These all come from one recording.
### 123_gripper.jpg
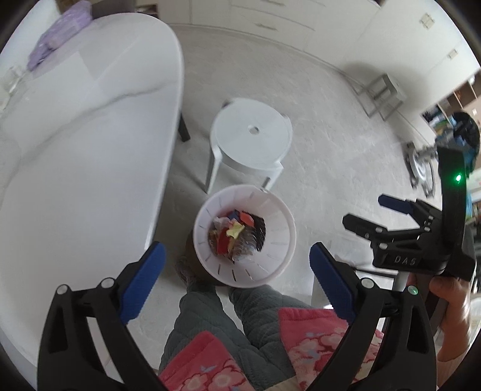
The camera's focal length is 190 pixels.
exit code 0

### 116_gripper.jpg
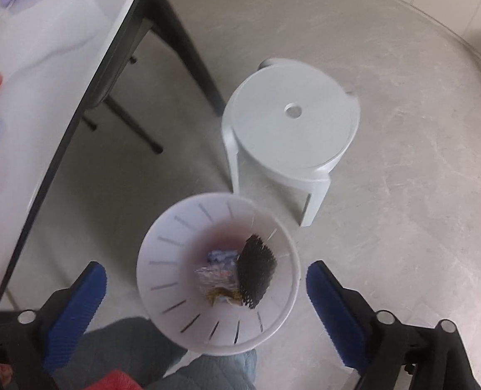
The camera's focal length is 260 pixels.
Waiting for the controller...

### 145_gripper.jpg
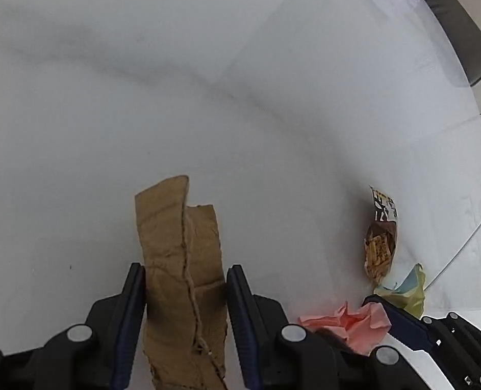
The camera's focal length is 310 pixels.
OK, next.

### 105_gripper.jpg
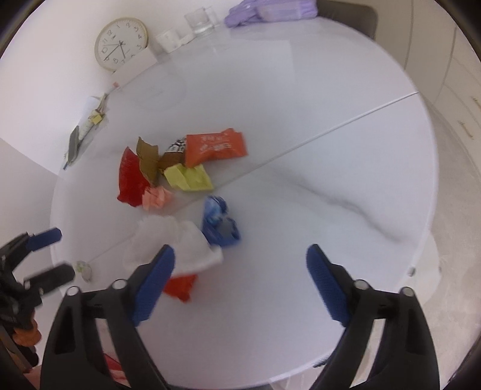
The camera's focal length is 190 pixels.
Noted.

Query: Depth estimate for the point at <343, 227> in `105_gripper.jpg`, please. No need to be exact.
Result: About 17 cm.
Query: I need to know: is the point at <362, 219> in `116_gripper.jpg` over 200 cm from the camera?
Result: nope
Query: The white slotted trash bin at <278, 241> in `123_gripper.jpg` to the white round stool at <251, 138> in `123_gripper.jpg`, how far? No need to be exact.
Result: roughly 34 cm
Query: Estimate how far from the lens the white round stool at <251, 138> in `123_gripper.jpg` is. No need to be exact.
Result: Roughly 59 cm.
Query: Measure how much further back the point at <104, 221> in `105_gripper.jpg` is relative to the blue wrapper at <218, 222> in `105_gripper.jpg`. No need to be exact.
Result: That's about 10 cm.
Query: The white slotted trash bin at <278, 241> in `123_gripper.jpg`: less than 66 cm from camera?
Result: yep
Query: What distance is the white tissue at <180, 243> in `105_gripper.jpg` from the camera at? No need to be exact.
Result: Estimated at 17 cm.
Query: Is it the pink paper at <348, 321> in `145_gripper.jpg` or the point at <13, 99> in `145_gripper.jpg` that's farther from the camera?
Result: The pink paper at <348, 321> in `145_gripper.jpg` sits farther back.
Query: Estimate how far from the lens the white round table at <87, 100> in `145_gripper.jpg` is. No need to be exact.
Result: 14 cm or so.
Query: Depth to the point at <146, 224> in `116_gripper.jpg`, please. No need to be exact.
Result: Depth: 96 cm.
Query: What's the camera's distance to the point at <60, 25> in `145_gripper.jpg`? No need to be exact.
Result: 14 cm, roughly.
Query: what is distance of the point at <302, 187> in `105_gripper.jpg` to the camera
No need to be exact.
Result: 19 cm from the camera.
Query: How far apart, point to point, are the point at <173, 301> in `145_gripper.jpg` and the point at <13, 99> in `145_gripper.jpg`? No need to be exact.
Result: I'd say 13 cm.
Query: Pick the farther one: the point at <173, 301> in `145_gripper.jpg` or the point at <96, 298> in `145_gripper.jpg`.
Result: The point at <96, 298> in `145_gripper.jpg` is the farther one.
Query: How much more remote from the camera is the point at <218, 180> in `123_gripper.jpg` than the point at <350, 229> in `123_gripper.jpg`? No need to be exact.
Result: Just about 84 cm.
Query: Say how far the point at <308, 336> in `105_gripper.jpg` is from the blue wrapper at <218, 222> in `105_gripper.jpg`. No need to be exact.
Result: Roughly 15 cm in a straight line.
